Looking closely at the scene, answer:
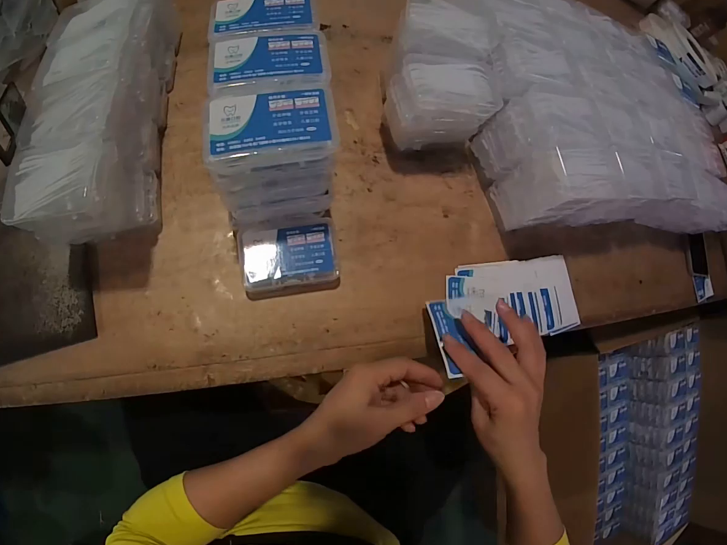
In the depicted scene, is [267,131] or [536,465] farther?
[536,465]

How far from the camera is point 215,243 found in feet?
1.009

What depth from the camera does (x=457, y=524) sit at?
932 millimetres

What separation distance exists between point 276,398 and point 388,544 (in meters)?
0.256

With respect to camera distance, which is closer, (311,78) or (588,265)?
(311,78)

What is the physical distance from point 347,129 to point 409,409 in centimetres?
26.7

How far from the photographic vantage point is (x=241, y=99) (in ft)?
0.663

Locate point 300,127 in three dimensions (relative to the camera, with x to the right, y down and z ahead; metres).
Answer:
(-0.037, -0.086, 0.208)

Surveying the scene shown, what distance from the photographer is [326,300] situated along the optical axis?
322mm

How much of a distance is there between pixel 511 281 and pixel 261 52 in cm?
30.1

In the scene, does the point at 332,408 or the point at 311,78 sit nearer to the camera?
the point at 311,78

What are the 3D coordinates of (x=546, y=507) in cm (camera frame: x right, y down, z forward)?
(16.0, 20.0, 25.2)

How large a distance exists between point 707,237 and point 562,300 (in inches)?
19.19

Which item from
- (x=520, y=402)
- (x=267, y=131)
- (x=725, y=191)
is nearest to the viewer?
(x=267, y=131)

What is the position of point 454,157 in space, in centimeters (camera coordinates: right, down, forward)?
(9.6, -12.5, 38.3)

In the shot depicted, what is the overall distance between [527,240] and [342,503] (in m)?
0.344

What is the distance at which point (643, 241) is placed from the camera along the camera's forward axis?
446 millimetres

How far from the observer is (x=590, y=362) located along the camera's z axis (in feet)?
1.700

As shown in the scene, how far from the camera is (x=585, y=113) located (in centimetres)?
28.4

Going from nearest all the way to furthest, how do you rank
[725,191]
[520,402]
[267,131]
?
[267,131] → [520,402] → [725,191]

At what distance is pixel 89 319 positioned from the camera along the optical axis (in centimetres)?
26.6

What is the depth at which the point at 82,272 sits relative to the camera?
273 millimetres

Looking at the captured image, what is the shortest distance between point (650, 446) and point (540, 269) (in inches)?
25.70
